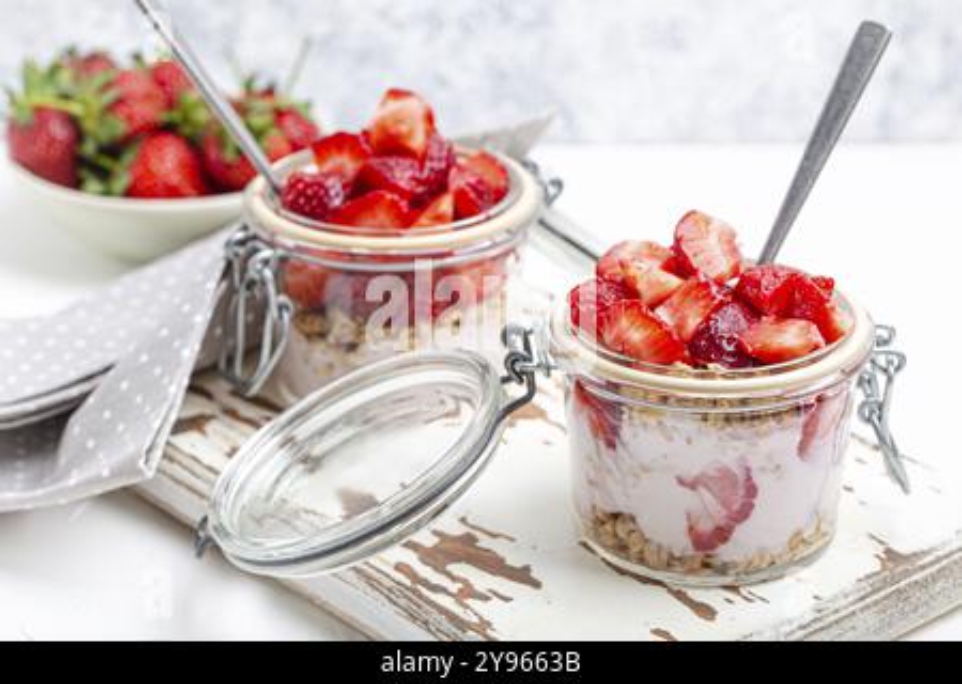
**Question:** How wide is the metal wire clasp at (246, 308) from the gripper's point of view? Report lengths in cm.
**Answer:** Maybe 2.3 centimeters.

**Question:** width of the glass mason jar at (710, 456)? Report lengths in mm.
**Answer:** Roughly 83 millimeters.

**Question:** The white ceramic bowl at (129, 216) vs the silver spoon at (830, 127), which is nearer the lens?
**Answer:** It looks like the silver spoon is nearer.

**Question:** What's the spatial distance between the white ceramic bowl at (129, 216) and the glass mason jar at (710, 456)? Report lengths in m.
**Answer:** ~0.374 meters

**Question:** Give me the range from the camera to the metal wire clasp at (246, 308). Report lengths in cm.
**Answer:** Roughly 96.1 centimeters from the viewpoint.

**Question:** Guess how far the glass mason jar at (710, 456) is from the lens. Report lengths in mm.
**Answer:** That's 774 millimeters.

